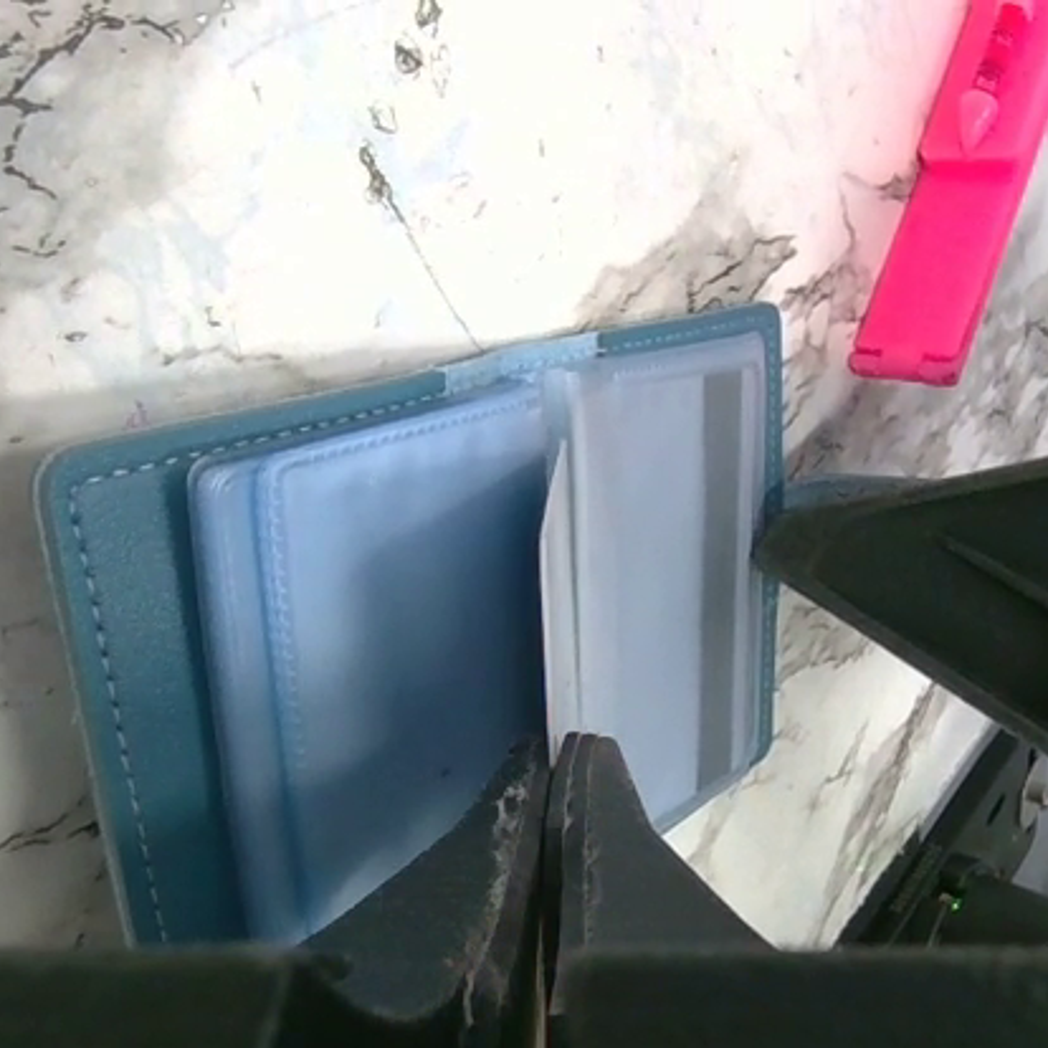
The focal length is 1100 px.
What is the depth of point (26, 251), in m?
0.113
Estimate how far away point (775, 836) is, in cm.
28.6
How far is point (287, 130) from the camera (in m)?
0.133
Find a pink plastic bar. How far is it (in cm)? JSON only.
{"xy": [1013, 49], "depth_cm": 25.7}
